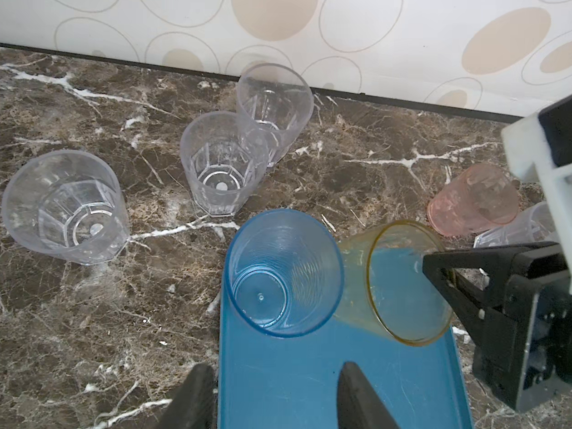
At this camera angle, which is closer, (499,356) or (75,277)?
(499,356)

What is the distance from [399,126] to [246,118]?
0.276 m

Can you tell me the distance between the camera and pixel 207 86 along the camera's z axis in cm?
41.4

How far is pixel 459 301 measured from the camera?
8.62 inches

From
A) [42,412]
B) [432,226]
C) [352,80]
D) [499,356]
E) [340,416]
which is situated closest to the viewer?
[340,416]

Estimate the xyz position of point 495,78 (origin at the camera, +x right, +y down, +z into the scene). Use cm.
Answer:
(33.9, -20.6, 50.8)

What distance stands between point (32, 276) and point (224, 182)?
0.694 ft

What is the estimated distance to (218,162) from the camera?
36.4 centimetres

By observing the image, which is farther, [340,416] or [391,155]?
[391,155]

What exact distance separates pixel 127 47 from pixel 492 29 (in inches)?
19.57

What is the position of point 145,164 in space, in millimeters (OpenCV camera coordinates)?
(-169, -55, 357)

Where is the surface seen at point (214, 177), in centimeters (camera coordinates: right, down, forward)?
(-8.7, -4.1, 36.7)

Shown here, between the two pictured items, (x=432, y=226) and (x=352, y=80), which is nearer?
(x=432, y=226)

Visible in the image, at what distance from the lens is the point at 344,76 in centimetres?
47.7

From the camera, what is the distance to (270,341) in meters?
0.323

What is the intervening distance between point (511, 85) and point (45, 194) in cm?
66.8

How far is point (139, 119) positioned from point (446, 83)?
47.4 cm

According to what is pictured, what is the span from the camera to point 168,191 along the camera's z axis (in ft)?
1.162

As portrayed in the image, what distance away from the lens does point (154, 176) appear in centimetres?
35.5

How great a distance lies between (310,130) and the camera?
43.3 centimetres

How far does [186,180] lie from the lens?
0.364 m

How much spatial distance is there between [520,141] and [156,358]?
331 mm

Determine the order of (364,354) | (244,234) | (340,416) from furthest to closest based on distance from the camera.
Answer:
(364,354)
(244,234)
(340,416)
